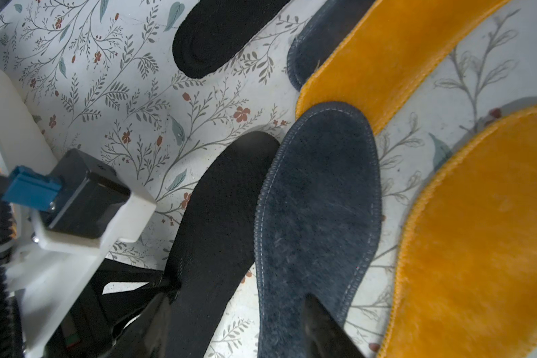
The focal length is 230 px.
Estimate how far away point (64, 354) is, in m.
0.114
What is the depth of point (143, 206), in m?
0.116
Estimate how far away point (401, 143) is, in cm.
15.4
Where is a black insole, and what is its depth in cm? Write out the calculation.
Position in the image: (210, 262)
Edges: (173, 244), (247, 271)
Size in pixels = sqrt((247 - 173)**2 + (271 - 244)**2) = 79 px
True size ~ 6.9 cm
Depth = focal length * true size / size in pixels = 230 * 6.9 / 79 = 20.1 cm
